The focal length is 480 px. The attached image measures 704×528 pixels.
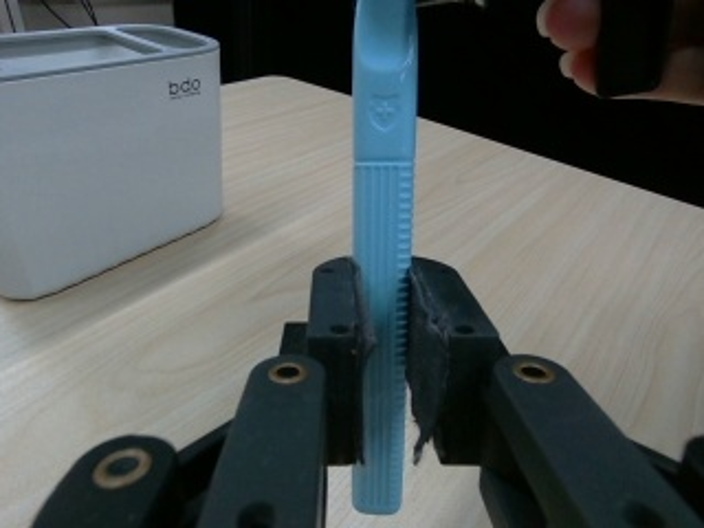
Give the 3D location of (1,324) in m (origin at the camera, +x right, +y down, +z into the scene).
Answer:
(-0.172, 0.030, 0.230)

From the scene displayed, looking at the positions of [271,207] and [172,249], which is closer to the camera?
[172,249]

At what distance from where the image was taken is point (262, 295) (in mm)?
269

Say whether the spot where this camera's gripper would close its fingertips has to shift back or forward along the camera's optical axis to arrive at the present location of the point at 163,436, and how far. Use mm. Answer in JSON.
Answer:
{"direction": "forward", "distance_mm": 77}

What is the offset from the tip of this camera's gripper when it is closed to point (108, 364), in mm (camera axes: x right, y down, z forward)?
(-120, 39, 104)

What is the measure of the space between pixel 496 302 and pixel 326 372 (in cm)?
23.4

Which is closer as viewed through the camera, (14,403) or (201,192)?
(14,403)

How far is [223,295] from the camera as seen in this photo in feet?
0.87

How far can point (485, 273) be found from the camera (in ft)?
1.02

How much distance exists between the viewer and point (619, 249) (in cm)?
35.3

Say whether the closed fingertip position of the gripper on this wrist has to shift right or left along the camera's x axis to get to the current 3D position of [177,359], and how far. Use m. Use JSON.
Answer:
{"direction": "left", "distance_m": 0.090}

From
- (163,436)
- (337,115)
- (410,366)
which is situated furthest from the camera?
(337,115)

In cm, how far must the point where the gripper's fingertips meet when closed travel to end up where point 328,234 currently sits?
21.8

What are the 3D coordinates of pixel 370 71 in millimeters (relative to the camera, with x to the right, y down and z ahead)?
(3, -31, 78)

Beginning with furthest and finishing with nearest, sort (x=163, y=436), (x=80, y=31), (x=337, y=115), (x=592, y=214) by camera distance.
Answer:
(x=337, y=115) → (x=592, y=214) → (x=80, y=31) → (x=163, y=436)

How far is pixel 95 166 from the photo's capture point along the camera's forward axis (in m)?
0.23

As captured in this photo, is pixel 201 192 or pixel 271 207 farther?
pixel 271 207

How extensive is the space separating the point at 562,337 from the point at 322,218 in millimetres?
175

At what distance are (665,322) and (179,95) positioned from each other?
1.018ft

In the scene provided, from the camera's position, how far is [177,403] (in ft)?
0.67

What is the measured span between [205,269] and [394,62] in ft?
0.75

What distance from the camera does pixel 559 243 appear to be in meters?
0.35

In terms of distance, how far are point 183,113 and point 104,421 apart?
0.16 metres

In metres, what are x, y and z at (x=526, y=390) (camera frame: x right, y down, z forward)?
(0.024, 0.017, 0.065)

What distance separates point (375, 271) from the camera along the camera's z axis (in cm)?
8.9

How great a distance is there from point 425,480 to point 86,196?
208 millimetres

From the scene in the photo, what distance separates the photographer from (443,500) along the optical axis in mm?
182
